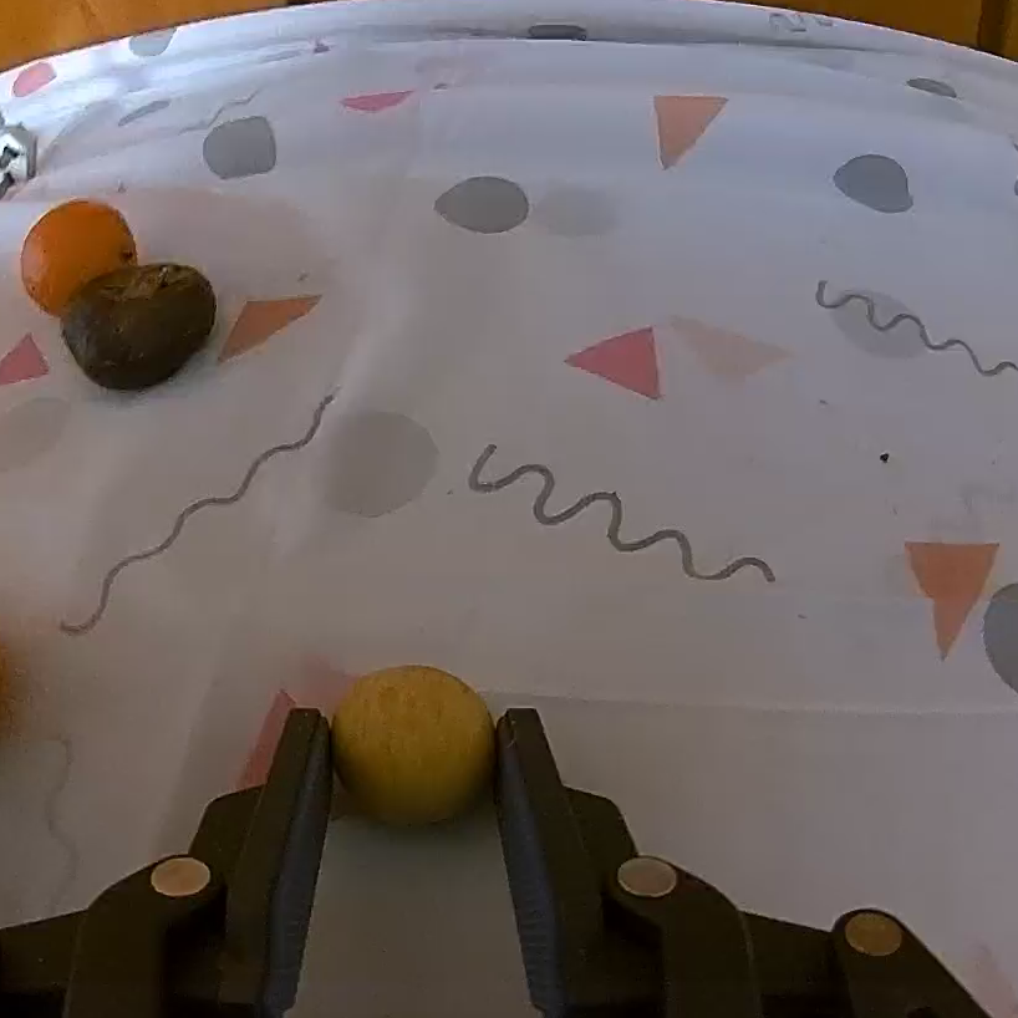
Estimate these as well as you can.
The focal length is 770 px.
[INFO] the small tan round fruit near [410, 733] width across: 0.024m.
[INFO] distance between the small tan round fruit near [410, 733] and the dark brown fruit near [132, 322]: 0.138m.
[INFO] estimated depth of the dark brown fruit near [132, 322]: 0.190m.
